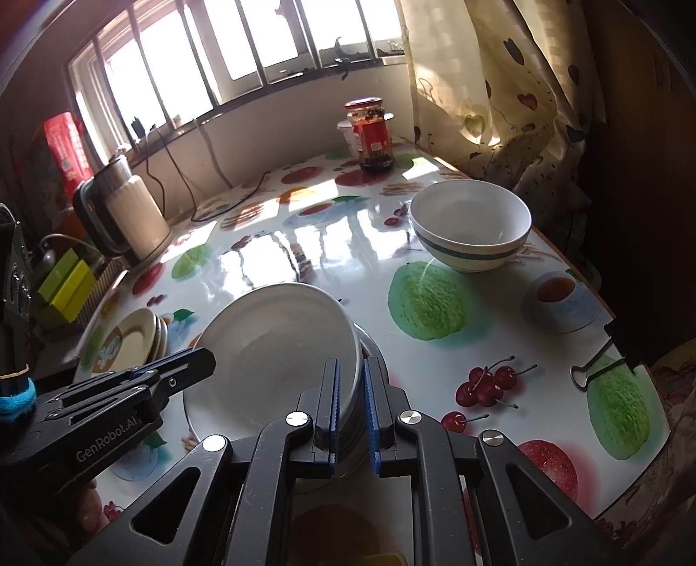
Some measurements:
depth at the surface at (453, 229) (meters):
0.245
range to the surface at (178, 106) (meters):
0.470
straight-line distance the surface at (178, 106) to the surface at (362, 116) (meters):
0.534
